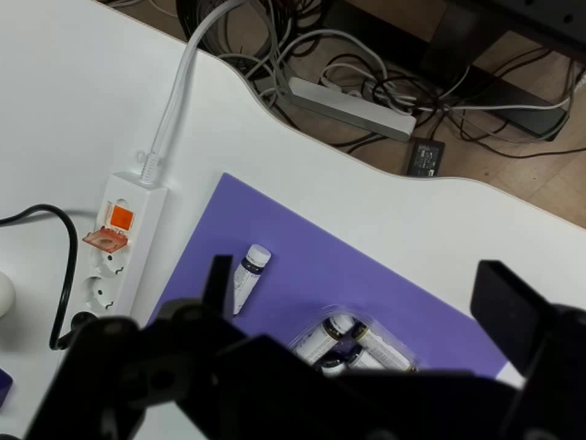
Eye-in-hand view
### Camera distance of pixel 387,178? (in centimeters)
42.3 cm

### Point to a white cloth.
Not in the image

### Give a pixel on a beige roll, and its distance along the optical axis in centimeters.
No beige roll in this image

